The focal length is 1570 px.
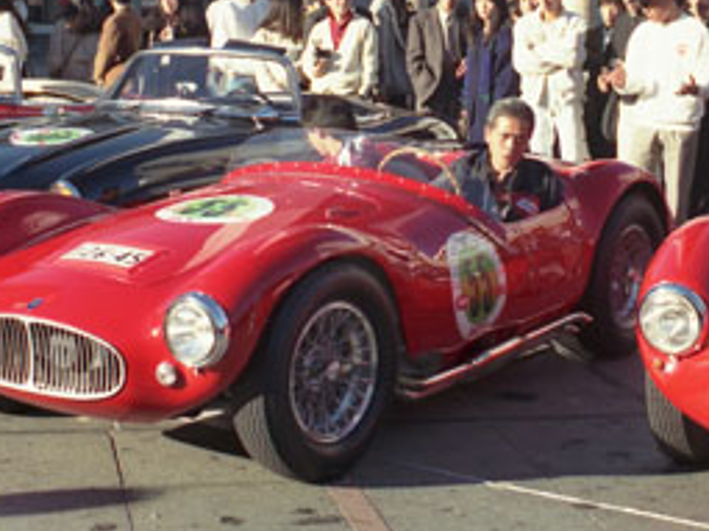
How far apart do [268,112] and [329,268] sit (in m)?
3.82

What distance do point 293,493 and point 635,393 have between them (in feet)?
7.26

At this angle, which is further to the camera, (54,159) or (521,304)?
(54,159)

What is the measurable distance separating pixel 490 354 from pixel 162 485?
1.60 m

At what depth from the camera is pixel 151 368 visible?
17.2ft

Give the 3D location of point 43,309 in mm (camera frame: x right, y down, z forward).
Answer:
(-1083, 155, 5418)

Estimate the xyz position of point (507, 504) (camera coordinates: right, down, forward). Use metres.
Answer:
(0.52, 0.82, 5.41)

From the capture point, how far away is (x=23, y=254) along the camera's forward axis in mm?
6005

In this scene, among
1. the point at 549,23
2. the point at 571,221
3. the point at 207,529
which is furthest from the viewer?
the point at 549,23

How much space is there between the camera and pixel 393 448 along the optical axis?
6.07 m

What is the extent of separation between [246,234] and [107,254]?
0.52m

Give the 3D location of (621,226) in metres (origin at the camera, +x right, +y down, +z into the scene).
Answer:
(1.25, -0.18, 7.50)

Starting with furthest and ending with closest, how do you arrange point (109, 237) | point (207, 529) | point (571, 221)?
point (571, 221), point (109, 237), point (207, 529)

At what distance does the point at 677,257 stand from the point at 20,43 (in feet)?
23.7

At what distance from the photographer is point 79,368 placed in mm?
5371

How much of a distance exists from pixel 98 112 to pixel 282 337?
15.2 feet

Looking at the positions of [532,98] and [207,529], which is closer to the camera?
[207,529]

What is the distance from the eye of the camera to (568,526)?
5198mm

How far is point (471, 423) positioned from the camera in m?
6.47

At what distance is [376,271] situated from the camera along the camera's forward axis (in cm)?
578

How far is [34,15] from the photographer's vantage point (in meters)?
44.5

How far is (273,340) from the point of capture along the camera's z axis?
17.4 feet

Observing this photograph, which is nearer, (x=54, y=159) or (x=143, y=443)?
(x=143, y=443)
